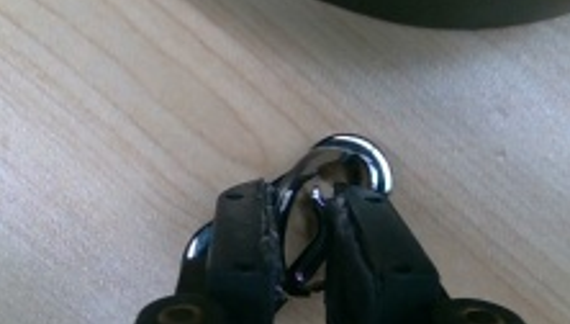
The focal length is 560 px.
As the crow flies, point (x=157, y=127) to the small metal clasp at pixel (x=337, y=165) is 1.5 inches.
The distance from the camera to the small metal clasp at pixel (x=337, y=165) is 4.5 inches.
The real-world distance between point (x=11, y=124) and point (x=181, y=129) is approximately 1.4 inches.
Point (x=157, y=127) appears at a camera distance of 4.6 inches.
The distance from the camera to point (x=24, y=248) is 4.5 inches.
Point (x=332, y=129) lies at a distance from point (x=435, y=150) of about 0.9 inches.
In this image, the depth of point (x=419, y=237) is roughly 4.8 inches.
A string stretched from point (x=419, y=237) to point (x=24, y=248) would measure 3.3 inches.
